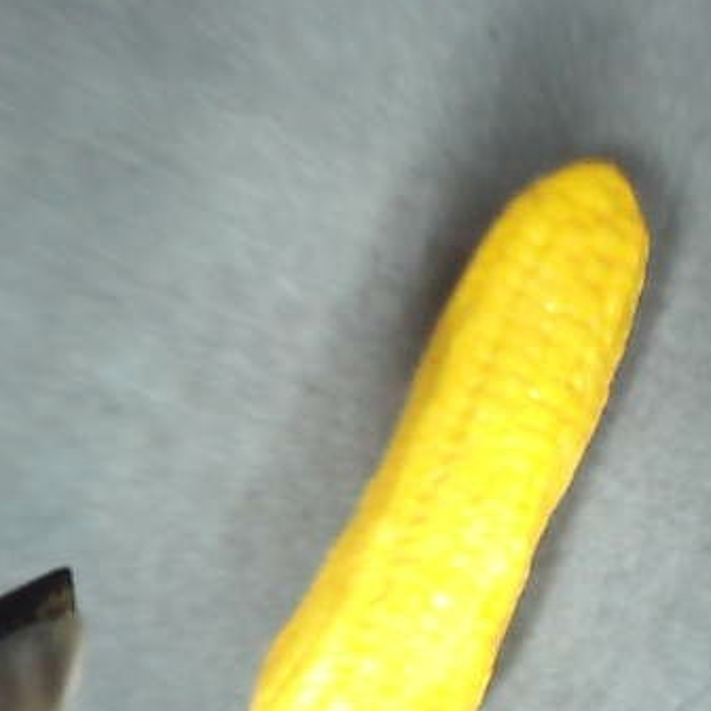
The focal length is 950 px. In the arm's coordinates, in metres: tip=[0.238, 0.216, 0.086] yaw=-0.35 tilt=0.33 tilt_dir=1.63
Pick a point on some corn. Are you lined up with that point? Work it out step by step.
Corn: at (458, 489)
Spot straight below the gripper: (442, 549)
Error right in the picture: about 0.002 m
Error up in the picture: about 0.010 m
Picture right, in the arm's axes = (cos(yaw), sin(yaw)) = (cos(-0.35), sin(-0.35)) = (0.939, -0.343)
Picture up, in the arm's axes = (-sin(yaw), cos(yaw)) = (0.343, 0.939)
Move = error right * picture right + error up * picture up = 0.002 * (0.939, -0.343) + 0.010 * (0.343, 0.939) = (0.005, 0.009) m
New position = tip + move = (0.238, 0.216) + (0.005, 0.009) = (0.243, 0.225) m
Length of the move = sqrt(0.005^2 + 0.009^2) = 0.010 m
Lined up (within 0.02 m)? 0.010 < 0.02, so yes
